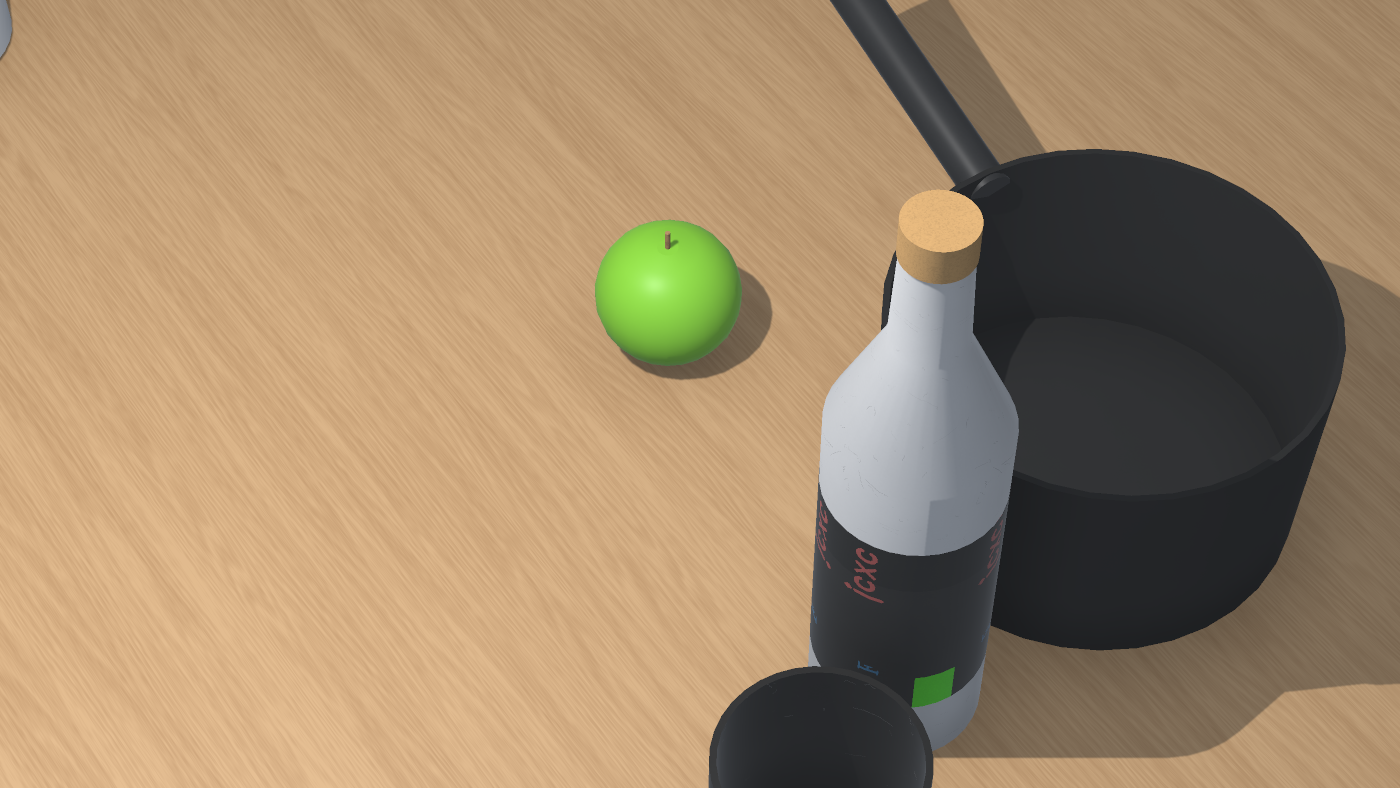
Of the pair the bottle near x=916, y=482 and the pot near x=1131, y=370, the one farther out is the pot.
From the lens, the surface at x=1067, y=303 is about 1.32m away.
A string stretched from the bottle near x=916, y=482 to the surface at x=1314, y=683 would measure 0.27m.
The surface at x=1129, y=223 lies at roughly 1.27m from the camera.
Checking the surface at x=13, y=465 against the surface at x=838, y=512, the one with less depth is the surface at x=838, y=512.
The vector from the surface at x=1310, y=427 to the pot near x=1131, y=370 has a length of 0.17m.
